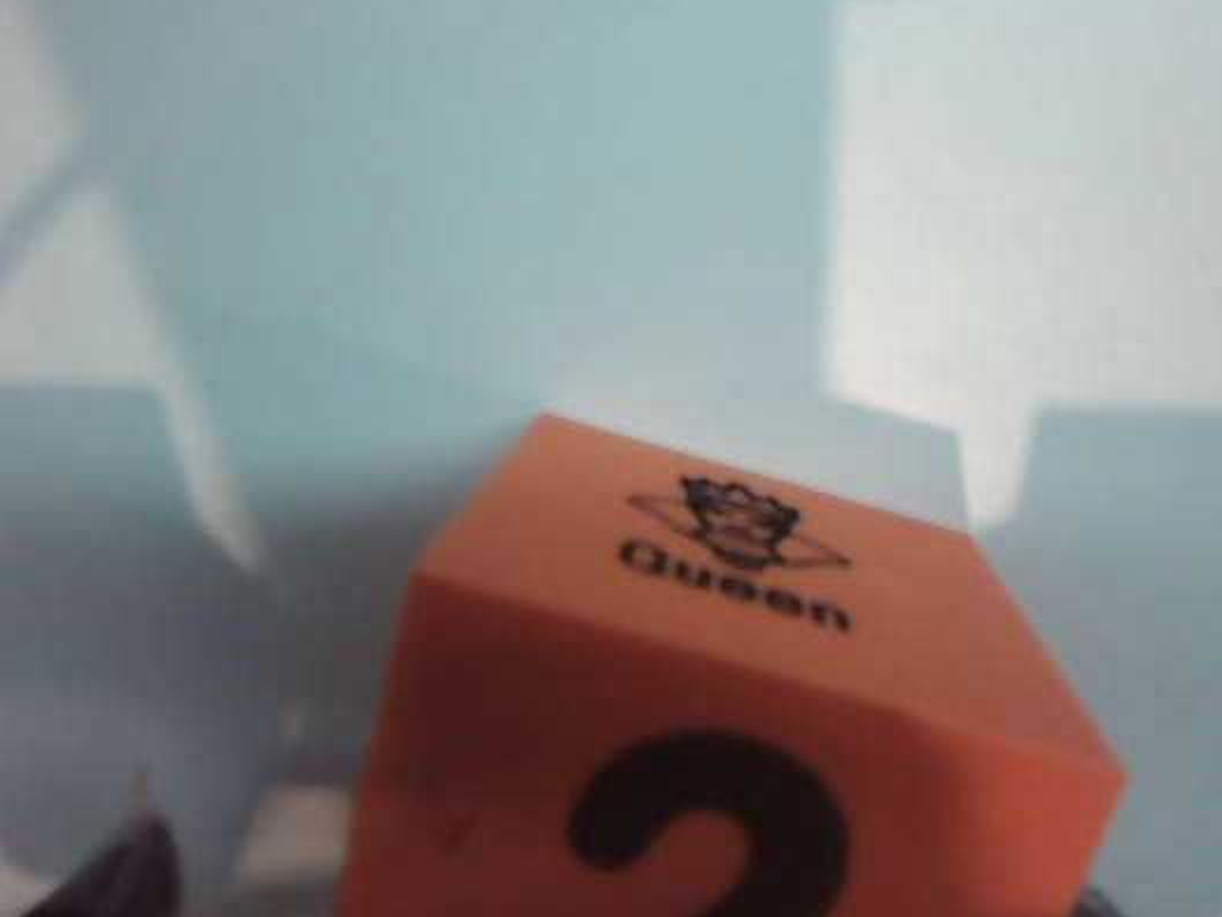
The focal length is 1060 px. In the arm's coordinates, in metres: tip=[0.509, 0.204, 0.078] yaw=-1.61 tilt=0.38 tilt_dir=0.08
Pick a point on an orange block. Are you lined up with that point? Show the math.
Orange block: at (728, 729)
Where the gripper would land: (583, 845)
Error right in the picture ≈ 0.012 m
Error up in the picture ≈ 0.020 m
Picture right, in the arm's axes = (cos(yaw), sin(yaw)) = (cos(-1.61), sin(-1.61)) = (-0.039, -0.999)
Picture up, in the arm's axes = (-sin(yaw), cos(yaw)) = (0.999, -0.039)
Move = error right × picture right + error up × picture up = 0.012 × (-0.039, -0.999) + 0.020 × (0.999, -0.039) = (0.020, -0.013) m
Goal = tip + move = (0.509, 0.204) + (0.020, -0.013) = (0.529, 0.191) m
Distance to move = √(0.020² + (-0.013)²) = 0.024 m
Lined up (within 0.02 m)? 0.024 ≥ 0.02, so no
